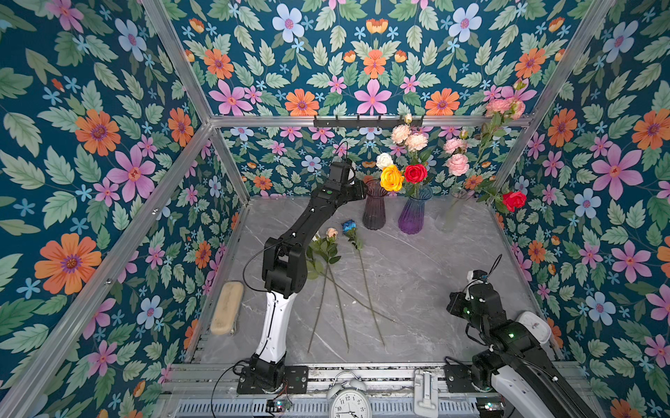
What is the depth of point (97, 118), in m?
0.564
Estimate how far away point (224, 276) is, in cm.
99.9
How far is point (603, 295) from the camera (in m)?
0.707
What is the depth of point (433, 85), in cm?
85.8
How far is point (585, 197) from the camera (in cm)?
75.7
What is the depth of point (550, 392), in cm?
48.4
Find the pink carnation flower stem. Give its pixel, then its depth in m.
(458, 161), 0.874 m
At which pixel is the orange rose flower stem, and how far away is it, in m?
(392, 179), 0.700 m
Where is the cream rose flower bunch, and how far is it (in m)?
(404, 134), 0.880 m
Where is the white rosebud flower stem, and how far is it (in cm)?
(383, 159), 74.4 cm
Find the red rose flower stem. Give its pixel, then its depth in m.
(507, 202), 0.714 m
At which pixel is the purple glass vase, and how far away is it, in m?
(411, 218), 1.020 m
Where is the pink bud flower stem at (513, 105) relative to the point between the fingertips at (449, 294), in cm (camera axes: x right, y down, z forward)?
22.5, -62.7, 3.2
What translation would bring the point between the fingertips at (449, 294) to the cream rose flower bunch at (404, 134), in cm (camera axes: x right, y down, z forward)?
-13.8, -53.8, 5.3
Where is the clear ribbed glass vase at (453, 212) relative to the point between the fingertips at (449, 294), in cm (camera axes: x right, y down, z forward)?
8.7, -27.4, 20.0
